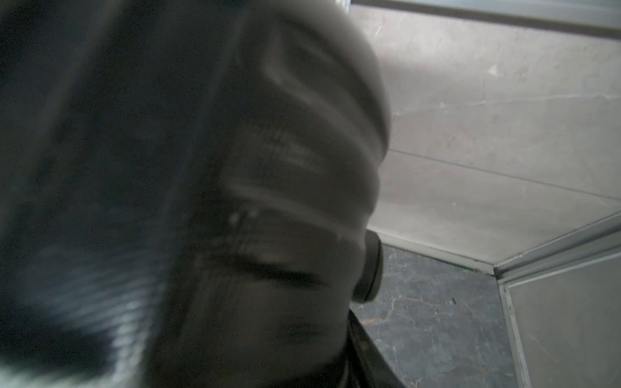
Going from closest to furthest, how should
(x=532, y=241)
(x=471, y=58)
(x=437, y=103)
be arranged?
(x=471, y=58)
(x=437, y=103)
(x=532, y=241)

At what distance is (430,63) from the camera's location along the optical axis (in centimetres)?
23.6

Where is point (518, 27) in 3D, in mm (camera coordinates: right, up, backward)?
(196, 139, -195)

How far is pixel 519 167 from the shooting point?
0.295m

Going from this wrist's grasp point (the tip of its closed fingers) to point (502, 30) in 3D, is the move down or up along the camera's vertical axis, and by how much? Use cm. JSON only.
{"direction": "up", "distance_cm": 19.1}

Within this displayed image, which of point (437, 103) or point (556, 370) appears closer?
point (437, 103)

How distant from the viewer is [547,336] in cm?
37.7

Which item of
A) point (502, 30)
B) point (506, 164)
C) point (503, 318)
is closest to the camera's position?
point (502, 30)

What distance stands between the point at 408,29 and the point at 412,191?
0.800 ft

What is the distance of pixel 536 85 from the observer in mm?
224

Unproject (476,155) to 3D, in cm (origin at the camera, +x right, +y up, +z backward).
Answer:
(24.3, 5.0, -30.0)

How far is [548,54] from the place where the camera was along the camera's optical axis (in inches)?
8.00

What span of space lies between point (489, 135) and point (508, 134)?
19 mm

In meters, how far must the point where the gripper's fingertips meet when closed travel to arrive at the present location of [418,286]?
0.443

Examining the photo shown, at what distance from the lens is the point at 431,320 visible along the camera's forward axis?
414 millimetres

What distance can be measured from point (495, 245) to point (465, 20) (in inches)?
16.09

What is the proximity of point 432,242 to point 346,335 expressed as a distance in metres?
0.497

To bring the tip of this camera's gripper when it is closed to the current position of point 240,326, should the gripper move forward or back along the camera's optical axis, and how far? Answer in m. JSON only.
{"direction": "back", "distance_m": 0.041}

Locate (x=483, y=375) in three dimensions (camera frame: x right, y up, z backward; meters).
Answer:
(0.313, -0.291, -0.372)

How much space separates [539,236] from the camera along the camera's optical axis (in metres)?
0.379

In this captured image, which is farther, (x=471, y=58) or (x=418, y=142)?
(x=418, y=142)

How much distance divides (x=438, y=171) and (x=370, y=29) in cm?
22.1

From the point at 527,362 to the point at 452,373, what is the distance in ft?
0.505

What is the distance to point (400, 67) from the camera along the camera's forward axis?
24.7 cm

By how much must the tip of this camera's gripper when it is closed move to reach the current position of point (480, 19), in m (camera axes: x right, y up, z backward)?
(0.163, 0.199, -0.103)

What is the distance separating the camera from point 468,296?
1.441ft

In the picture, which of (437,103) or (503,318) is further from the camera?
(503,318)
